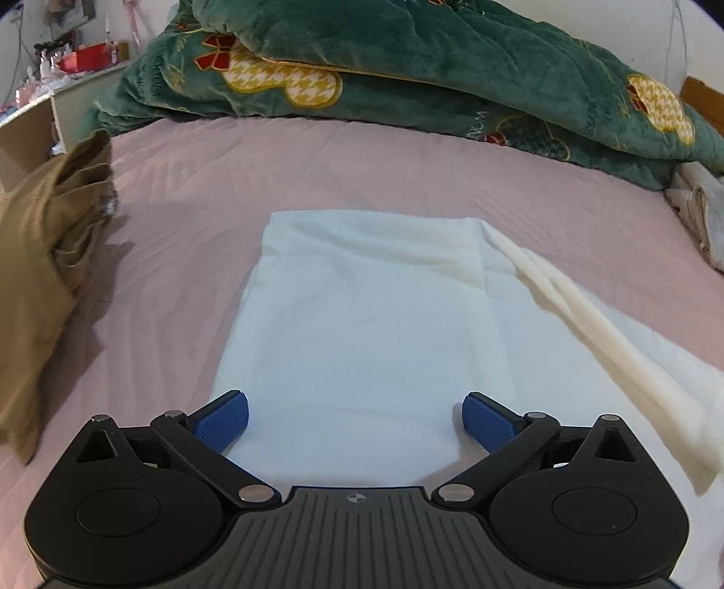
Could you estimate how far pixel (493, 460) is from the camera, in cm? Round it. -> Approximately 7 centimetres
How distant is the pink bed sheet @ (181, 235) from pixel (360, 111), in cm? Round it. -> Approximately 37 centimetres
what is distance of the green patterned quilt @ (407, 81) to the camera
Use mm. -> Approximately 427 millimetres
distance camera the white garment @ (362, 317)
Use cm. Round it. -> Approximately 18 centimetres
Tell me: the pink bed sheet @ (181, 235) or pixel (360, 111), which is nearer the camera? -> The pink bed sheet @ (181, 235)
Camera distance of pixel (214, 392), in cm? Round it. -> Approximately 15 centimetres
